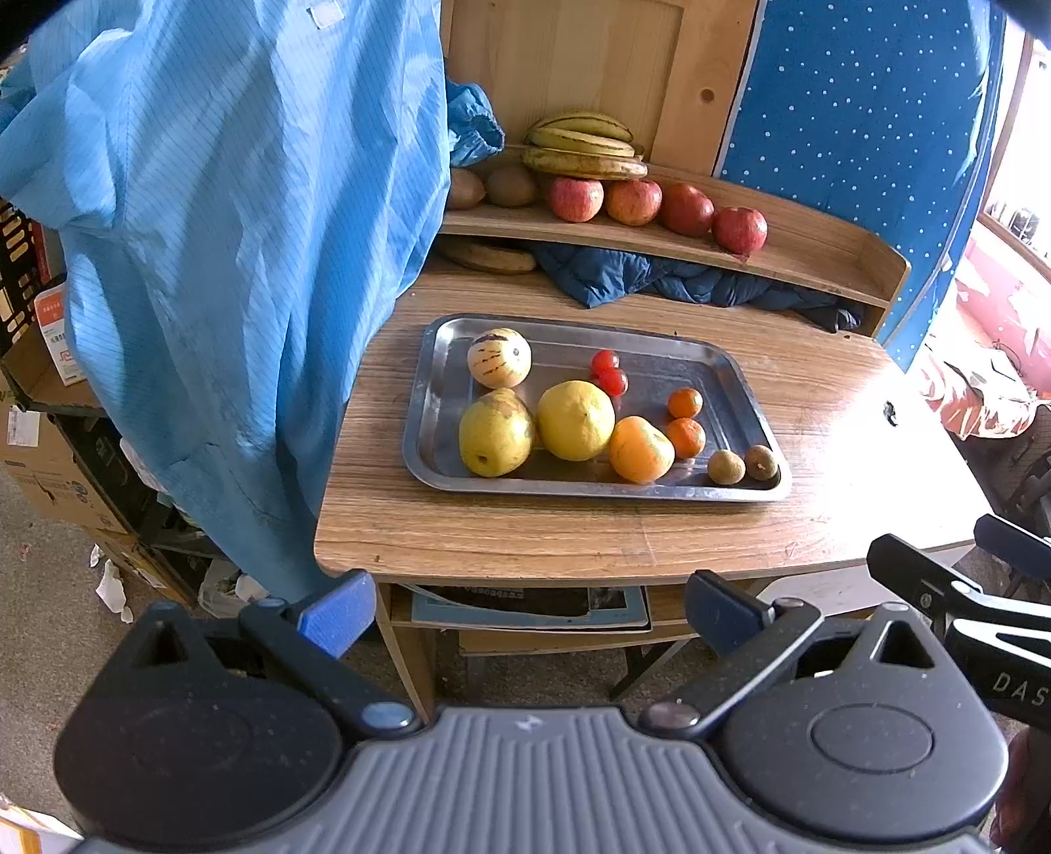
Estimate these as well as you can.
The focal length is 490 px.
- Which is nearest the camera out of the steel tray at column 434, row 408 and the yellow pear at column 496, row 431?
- The yellow pear
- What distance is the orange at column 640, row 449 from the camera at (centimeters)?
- 33 cm
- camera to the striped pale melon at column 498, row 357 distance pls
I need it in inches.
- 14 in
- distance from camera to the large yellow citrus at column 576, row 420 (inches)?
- 13 in
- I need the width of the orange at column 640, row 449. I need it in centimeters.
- 5 cm
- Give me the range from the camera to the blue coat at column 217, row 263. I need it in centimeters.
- 27 cm
